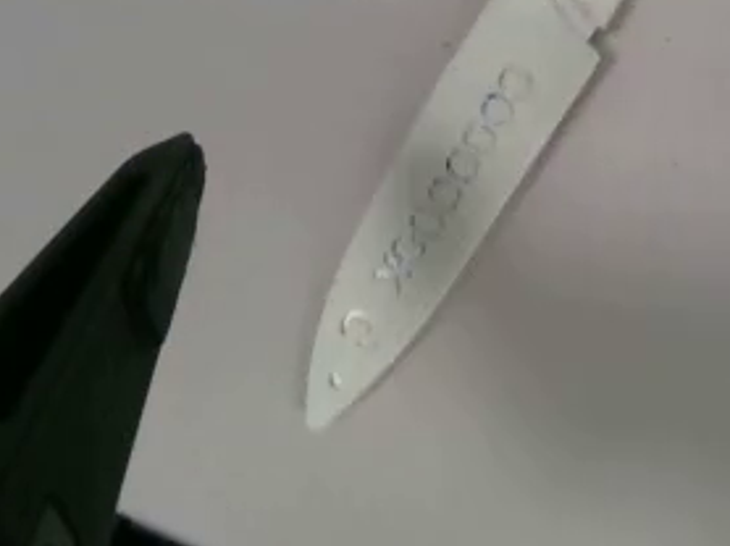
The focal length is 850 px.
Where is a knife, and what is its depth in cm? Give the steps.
Location: (521, 66)
Opposite edges: (476, 24), (581, 89)
Size in the image = sqrt((581 - 476)**2 + (89 - 24)**2) = 123 px
True size ~ 2.5 cm
Distance = focal length * true size / size in the image = 850 * 2.5 / 123 = 17.3 cm
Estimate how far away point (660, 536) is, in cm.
18.5
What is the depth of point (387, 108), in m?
0.181
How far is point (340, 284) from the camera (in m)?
0.184
